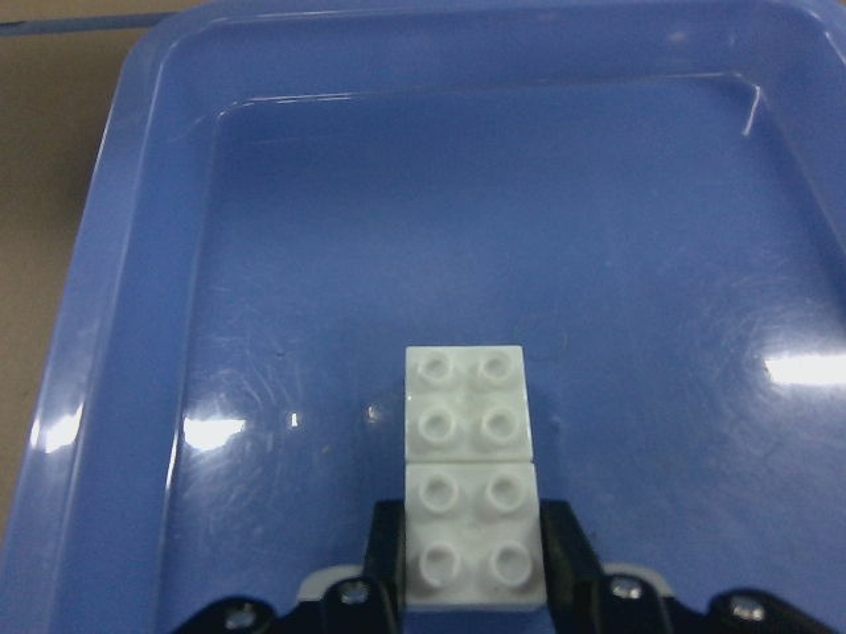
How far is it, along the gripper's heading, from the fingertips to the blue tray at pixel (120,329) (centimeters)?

1.2 cm forward.

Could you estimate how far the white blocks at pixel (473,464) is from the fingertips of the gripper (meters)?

My estimate: 0.025 m.

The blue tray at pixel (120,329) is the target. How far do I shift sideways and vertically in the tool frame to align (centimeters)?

In the gripper frame, pointing the fingers straight at the blue tray at pixel (120,329) calls for a shift of 9.5 cm left and 5.5 cm up.

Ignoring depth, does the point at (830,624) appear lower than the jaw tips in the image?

Yes.

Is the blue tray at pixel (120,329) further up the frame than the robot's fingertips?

Yes.

